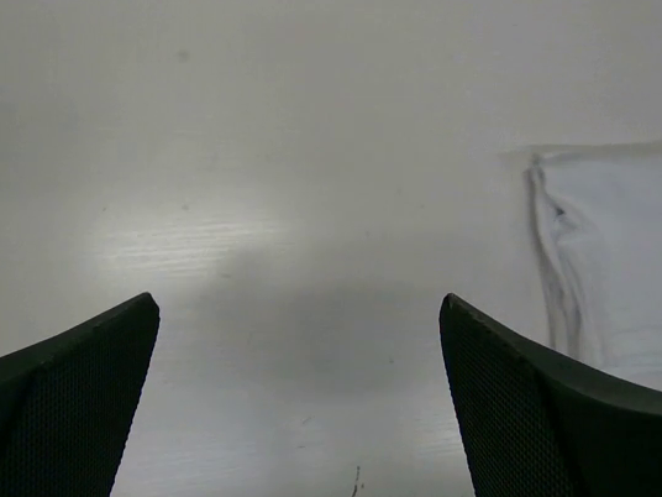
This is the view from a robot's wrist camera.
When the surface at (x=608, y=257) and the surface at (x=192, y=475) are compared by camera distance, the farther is the surface at (x=608, y=257).
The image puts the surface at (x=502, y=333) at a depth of 0.110 m.
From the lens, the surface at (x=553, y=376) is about 0.085 m away.
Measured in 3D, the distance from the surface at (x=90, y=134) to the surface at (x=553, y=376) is 0.356 m.
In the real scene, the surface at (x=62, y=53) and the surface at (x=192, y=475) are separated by 0.325 m, point to point.
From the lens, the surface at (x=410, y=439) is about 0.386 m away.
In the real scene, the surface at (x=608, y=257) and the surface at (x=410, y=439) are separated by 0.224 m, point to point.
